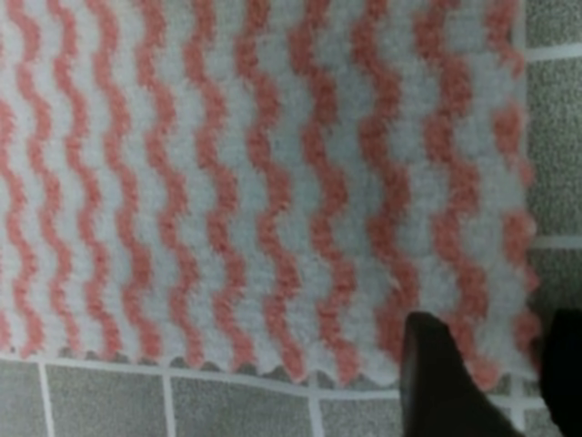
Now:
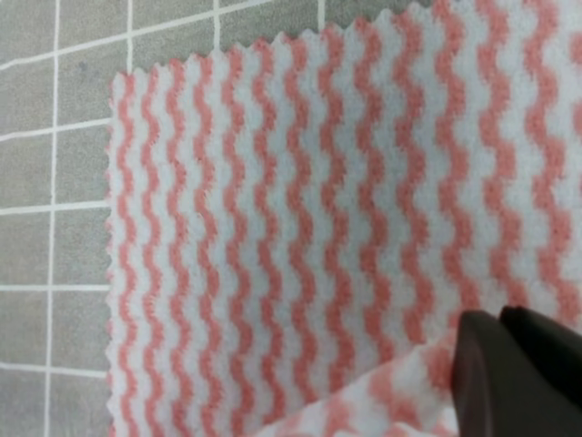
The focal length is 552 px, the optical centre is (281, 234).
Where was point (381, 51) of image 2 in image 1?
out of view
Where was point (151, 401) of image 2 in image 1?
out of view
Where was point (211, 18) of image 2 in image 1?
out of view
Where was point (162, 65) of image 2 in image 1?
out of view
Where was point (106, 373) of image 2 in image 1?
out of view
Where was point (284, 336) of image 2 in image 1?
[76, 23]
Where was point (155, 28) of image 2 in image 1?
out of view
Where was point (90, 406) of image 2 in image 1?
out of view
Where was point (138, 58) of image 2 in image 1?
out of view
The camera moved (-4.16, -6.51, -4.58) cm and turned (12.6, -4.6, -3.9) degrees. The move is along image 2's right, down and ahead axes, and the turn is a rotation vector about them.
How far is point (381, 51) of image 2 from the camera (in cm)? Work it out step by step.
In image 1: out of view, so can't triangulate
Depth by eye ≈ 20.4 cm
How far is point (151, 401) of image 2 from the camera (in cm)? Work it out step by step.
In image 1: out of view, so can't triangulate
Depth by eye ≈ 24.0 cm
